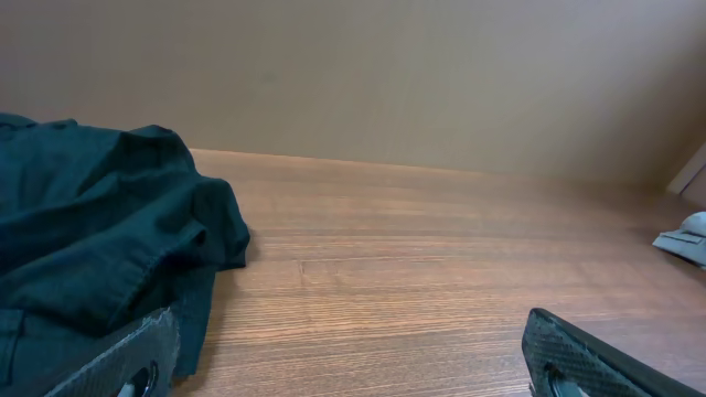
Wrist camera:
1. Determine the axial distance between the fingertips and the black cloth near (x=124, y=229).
142 mm
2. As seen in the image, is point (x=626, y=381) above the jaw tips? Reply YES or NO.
NO
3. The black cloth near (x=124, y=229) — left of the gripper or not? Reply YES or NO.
YES
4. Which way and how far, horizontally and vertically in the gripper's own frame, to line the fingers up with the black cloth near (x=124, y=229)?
left: 160 mm, down: 56 mm
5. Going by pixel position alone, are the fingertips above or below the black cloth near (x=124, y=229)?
below
